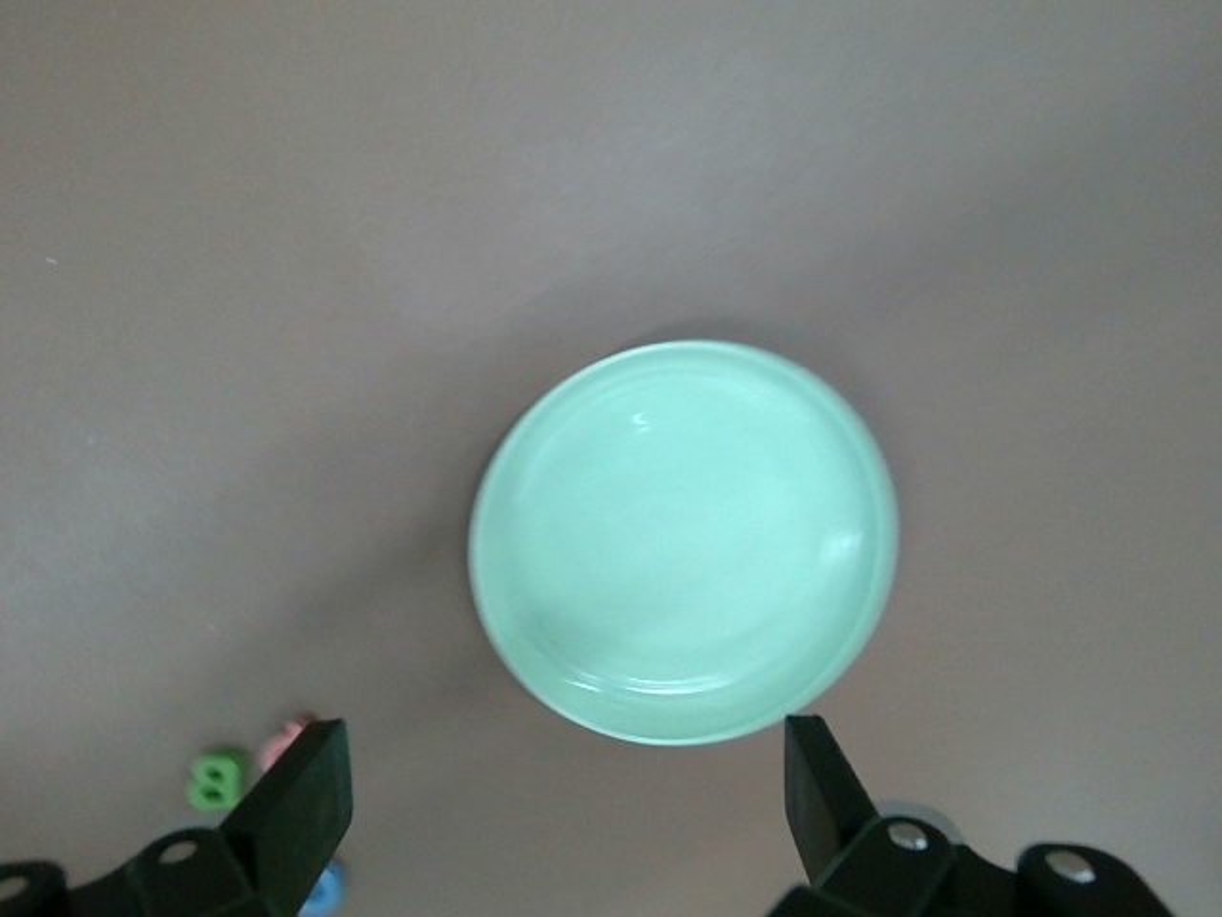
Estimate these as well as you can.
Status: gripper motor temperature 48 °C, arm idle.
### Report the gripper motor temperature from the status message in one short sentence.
The gripper motor temperature is 48 °C.

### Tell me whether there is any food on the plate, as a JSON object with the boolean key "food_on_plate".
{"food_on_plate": false}

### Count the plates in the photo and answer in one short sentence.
There is one plate.

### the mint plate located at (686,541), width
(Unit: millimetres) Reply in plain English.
The estimated width of the mint plate located at (686,541) is 200 mm.

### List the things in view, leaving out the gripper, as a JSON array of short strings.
["mint green plate", "green piece shaped like an 8 or B", "pink piece", "blue piece", "grey rounded object"]

